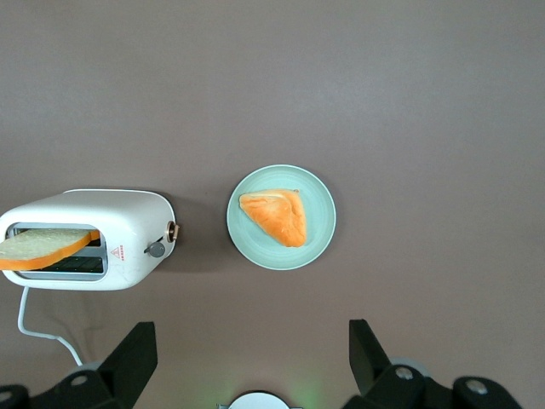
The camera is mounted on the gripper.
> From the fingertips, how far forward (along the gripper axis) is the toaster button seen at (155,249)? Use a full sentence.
The toaster button seen at (155,249) lies ahead of the gripper tips, along the gripper axis, by 33 cm.
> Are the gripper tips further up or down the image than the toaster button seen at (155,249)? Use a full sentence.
In the image, the gripper tips appear further down.
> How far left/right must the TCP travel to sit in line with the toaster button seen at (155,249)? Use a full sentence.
The lateral move that lines the hand up with the toaster button seen at (155,249) is 17 cm left.
